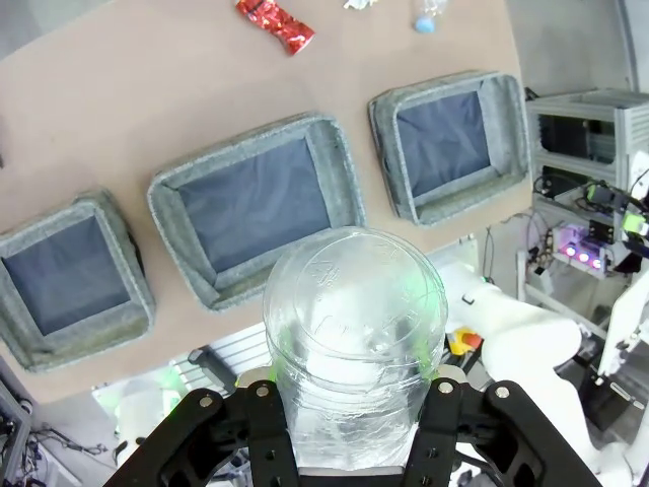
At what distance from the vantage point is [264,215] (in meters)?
0.58

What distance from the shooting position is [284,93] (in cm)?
53.1

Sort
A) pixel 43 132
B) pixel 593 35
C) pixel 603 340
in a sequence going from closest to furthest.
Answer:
pixel 43 132, pixel 603 340, pixel 593 35

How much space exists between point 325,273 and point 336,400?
0.04 m

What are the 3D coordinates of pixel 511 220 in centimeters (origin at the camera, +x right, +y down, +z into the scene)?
(110.0, -17.6, 201.4)

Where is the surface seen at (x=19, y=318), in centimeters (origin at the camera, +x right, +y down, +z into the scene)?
(-54.4, 12.0, 47.9)

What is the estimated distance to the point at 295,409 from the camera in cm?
10.9

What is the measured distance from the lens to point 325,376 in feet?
0.33

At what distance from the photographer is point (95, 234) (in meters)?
0.50

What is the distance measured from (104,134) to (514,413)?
22.72 inches

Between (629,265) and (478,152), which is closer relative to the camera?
(478,152)

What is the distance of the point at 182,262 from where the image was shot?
1.654ft

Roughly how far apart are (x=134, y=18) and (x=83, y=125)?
176 millimetres

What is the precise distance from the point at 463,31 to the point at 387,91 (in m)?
0.22

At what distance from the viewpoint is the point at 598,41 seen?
1814mm

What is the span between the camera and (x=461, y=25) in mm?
577

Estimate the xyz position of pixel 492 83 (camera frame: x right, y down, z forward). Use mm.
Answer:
(320, -324, 618)

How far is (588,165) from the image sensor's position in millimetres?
1424

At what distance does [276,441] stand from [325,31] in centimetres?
58.3

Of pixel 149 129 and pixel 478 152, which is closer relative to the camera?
pixel 149 129

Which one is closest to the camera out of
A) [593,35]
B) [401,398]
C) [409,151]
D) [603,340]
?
[401,398]

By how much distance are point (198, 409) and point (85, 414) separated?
2.01 metres

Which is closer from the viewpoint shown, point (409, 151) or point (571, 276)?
point (409, 151)
